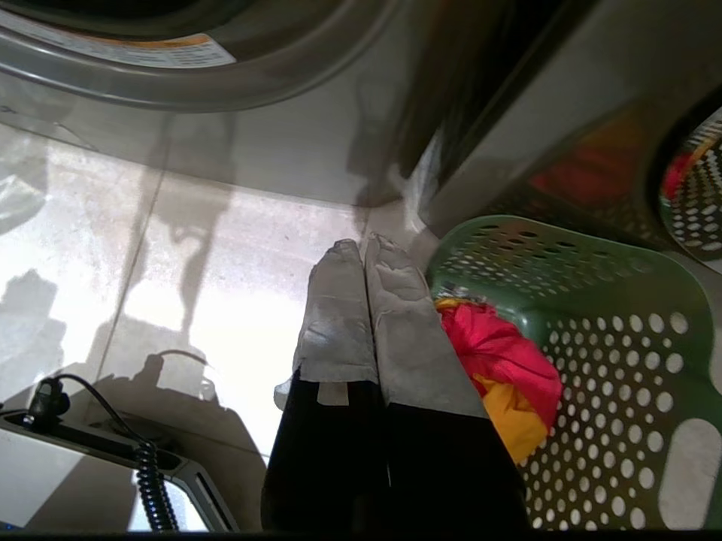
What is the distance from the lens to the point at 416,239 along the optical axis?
0.75m

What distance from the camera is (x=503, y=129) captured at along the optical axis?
1.231 feet

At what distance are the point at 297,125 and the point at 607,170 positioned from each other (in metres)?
0.26

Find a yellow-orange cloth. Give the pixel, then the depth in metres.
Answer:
[515, 424], 0.616 metres

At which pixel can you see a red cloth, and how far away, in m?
(500,354), 0.616 m

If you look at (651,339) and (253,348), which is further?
(253,348)

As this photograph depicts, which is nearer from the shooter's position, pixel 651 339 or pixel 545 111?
pixel 545 111

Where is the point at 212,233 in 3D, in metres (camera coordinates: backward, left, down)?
(-0.732, 0.230, -0.058)

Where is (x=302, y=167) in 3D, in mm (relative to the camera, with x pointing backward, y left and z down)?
(-589, 72, -127)

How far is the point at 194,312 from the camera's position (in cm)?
71.9

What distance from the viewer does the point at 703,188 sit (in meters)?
0.32

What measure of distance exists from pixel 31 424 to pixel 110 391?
8.81 inches

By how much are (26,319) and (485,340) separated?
679 mm

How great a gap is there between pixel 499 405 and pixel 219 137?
468mm

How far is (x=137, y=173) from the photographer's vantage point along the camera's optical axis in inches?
28.81

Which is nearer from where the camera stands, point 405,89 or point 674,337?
point 405,89

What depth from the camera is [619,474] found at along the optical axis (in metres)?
0.52

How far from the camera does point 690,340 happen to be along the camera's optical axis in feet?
1.51

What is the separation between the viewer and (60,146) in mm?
728

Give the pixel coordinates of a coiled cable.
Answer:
(154,481)
